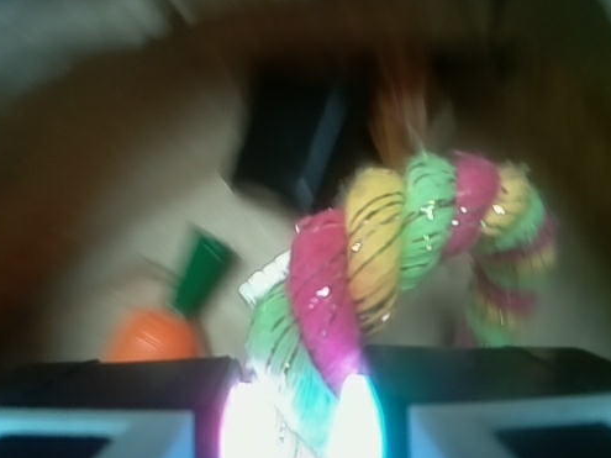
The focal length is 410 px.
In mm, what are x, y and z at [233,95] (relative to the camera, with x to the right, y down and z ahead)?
(-29, -54, 164)

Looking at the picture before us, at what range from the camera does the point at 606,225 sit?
0.161m

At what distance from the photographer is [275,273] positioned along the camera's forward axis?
16.7 centimetres

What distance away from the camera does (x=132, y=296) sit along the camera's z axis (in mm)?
163

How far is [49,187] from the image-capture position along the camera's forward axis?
0.148 m

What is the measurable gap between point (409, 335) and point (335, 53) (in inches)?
4.32

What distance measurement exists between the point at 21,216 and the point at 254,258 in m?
0.092

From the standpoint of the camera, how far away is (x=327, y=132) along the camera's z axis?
0.456 ft

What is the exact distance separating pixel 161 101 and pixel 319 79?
0.210ft

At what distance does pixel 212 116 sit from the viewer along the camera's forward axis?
0.546 ft

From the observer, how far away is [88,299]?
0.162m

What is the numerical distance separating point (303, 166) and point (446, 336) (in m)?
0.089

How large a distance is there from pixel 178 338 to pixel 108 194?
6.6 cm

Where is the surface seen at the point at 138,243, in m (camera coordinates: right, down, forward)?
(-0.070, 0.006, 0.166)

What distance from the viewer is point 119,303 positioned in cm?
16.2

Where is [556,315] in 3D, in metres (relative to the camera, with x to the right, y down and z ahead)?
(0.100, 0.034, 0.161)

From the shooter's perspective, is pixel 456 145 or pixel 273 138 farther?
pixel 456 145

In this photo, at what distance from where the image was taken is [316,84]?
141 mm

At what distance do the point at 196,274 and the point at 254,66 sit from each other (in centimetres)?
8.1

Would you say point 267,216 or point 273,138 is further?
point 267,216
